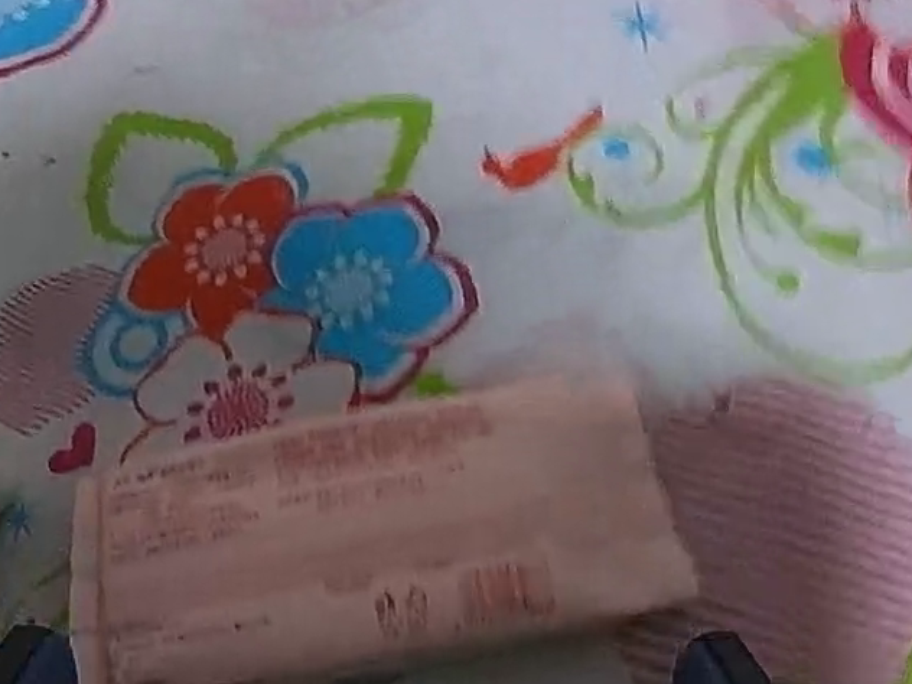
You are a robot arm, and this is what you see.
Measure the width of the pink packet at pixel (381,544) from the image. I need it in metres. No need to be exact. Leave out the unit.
0.04

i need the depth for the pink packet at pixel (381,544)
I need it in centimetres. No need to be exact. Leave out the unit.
13

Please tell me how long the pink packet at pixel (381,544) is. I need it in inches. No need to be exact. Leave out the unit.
4

